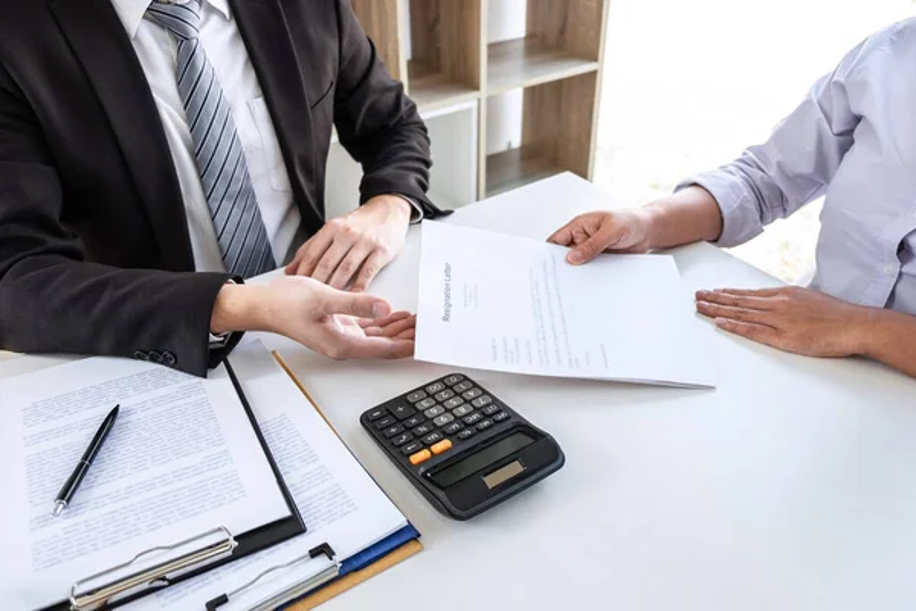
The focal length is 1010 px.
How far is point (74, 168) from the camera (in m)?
1.010
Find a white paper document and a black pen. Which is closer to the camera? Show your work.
White paper document: pixel (556, 310), depth ~ 95.4 cm
Black pen: pixel (84, 463), depth ~ 77.1 cm
Compare the depths: 77.1 < 95.4
Closer to the camera: black pen
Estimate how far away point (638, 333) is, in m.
0.933
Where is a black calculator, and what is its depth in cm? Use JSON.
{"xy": [461, 445], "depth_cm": 80.0}
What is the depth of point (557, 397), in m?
0.878
